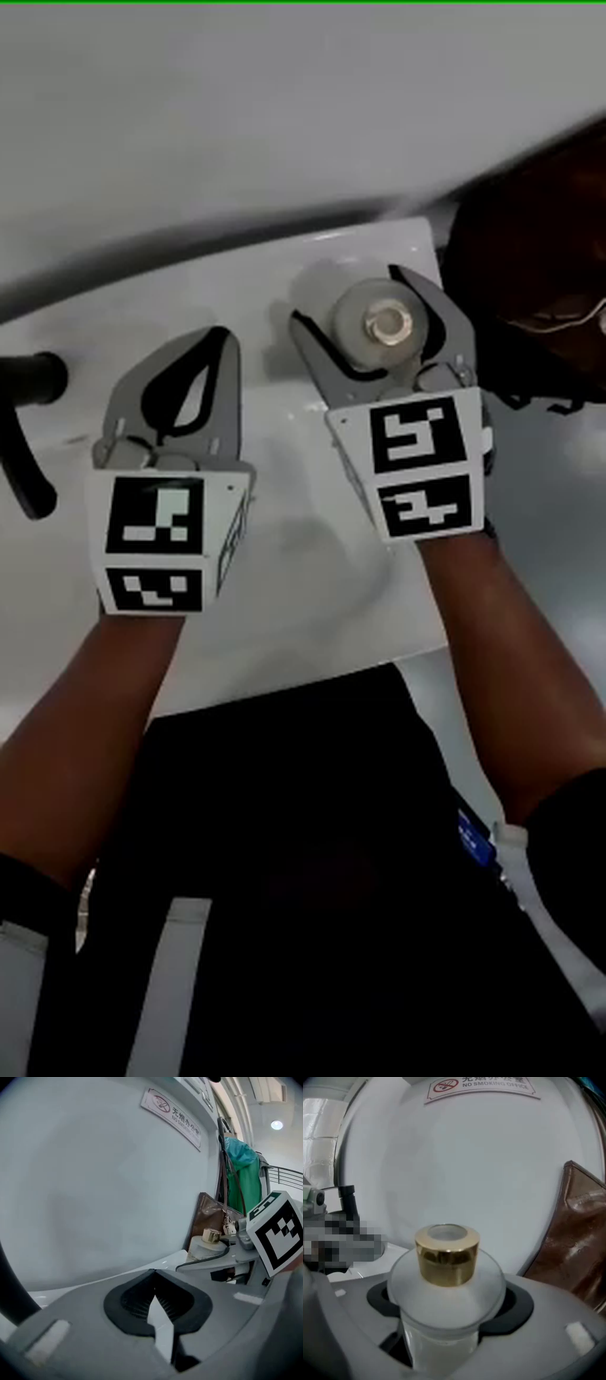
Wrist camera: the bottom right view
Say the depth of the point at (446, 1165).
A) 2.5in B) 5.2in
B
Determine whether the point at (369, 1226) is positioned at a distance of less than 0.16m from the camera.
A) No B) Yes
A
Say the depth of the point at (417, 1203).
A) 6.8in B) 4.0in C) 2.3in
A
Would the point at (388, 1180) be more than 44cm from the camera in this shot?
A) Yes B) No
B
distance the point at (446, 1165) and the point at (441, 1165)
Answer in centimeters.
0.9cm
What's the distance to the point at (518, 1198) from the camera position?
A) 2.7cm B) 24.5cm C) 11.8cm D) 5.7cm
C
